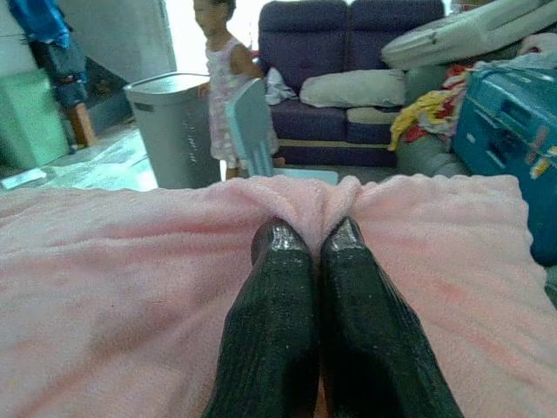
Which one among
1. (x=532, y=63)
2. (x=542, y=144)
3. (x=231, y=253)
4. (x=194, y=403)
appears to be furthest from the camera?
(x=532, y=63)

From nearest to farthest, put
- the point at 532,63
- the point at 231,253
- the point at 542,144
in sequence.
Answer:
1. the point at 231,253
2. the point at 542,144
3. the point at 532,63

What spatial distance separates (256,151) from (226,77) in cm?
39.3

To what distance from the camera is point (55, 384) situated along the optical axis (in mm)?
85

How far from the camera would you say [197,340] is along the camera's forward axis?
3.66 inches

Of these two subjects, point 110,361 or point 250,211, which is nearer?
point 110,361

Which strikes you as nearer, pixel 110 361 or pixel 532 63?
pixel 110 361

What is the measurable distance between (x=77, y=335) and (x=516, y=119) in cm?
94.8

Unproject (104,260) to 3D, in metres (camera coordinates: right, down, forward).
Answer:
(-0.056, 0.018, 0.114)

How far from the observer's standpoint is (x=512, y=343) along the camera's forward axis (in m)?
0.097

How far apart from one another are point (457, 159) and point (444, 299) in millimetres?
1105

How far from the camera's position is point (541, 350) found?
0.328 feet

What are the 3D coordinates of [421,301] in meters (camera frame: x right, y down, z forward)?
(0.043, 0.030, 0.107)

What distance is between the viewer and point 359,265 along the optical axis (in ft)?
0.236

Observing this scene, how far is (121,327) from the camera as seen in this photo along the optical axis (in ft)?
0.319

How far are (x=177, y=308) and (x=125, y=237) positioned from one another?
0.038 meters

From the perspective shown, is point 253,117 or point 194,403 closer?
point 194,403

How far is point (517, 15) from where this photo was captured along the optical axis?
1.305m

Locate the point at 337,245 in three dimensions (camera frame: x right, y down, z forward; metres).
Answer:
(0.013, 0.009, 0.080)

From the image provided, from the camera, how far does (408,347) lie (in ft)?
0.189

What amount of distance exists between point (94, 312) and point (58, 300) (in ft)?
0.050

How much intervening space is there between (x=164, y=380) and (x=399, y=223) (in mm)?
93

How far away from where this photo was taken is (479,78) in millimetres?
984
